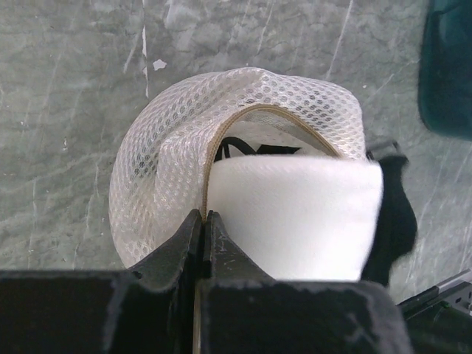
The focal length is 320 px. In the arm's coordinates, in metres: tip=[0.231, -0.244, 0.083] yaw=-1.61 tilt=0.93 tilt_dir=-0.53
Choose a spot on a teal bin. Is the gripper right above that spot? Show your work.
Teal bin: at (469, 110)
Going straight down, the gripper lands at: (152, 196)
Error right in the image ≈ 0.293 m
Error up in the image ≈ 0.070 m
Image right, in the arm's axes = (cos(yaw), sin(yaw)) = (cos(-1.61), sin(-1.61)) = (-0.039, -0.999)
Image up, in the arm's axes = (-sin(yaw), cos(yaw)) = (0.999, -0.039)
Move = error right × image right + error up × image up = 0.293 × (-0.039, -0.999) + 0.070 × (0.999, -0.039) = (0.059, -0.295) m
New position = tip + move = (0.231, -0.244) + (0.059, -0.295) = (0.290, -0.539) m
Length of the move = √(0.059² + (-0.295)²) = 0.301 m
Lined up (within 0.02 m)? 0.301 ≥ 0.02, so no
